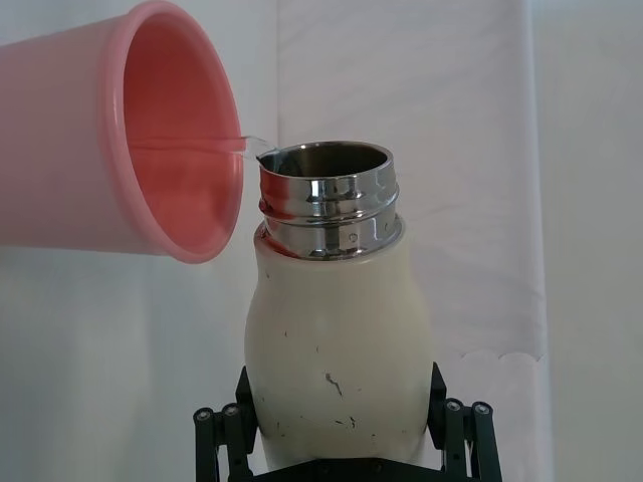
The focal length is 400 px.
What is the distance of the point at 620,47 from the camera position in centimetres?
48.7

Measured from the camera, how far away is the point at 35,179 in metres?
0.09

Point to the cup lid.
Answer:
[132,151]

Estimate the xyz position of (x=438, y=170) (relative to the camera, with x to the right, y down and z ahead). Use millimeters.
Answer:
(127, -86, 440)

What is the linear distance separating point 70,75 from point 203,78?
5.1cm

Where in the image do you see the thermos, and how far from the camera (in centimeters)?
(337,351), 11.9 centimeters

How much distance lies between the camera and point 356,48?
1.518 ft

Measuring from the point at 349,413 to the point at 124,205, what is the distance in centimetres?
9.0

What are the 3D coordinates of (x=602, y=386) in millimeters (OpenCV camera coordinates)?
(338, 169, 477)

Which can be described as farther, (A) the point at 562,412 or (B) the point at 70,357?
(A) the point at 562,412

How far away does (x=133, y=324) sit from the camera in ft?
0.67

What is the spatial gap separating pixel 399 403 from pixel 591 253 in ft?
1.54

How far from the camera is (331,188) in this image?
0.11 metres

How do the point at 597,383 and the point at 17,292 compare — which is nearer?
the point at 17,292

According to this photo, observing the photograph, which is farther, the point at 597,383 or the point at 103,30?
the point at 597,383

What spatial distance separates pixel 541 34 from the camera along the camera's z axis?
0.50 metres

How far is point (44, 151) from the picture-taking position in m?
0.08

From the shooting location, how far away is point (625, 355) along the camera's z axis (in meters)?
0.47

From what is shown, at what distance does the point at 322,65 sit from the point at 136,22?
16.85 inches
